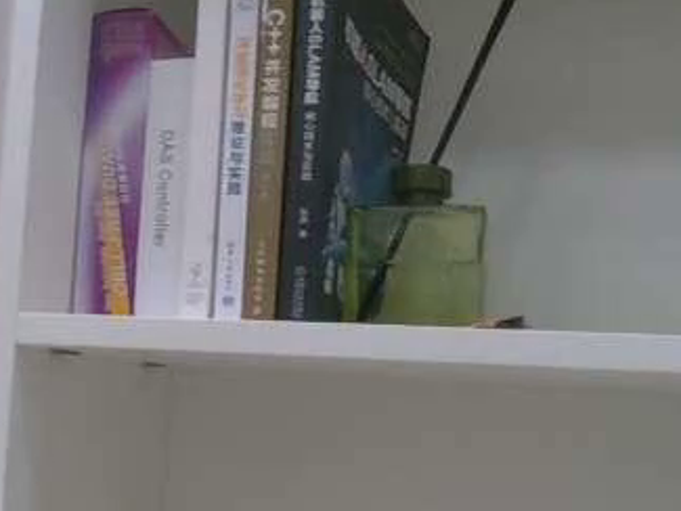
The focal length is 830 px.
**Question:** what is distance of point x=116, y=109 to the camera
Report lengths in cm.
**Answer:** 52.3

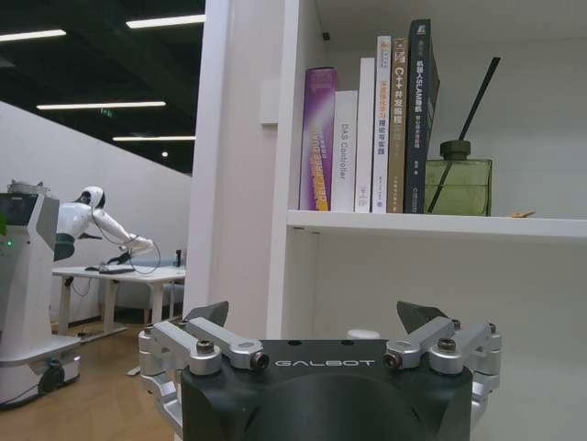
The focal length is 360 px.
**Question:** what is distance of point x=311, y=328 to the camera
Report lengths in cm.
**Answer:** 61.7

